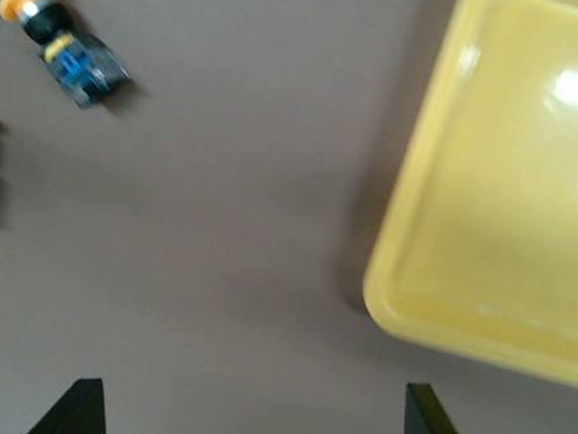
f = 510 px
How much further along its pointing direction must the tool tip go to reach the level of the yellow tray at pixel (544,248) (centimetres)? The yellow tray at pixel (544,248) is 20.3cm ahead.
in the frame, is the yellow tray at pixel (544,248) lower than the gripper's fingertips No.
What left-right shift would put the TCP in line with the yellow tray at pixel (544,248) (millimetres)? Roughly 193mm right for the yellow tray at pixel (544,248).
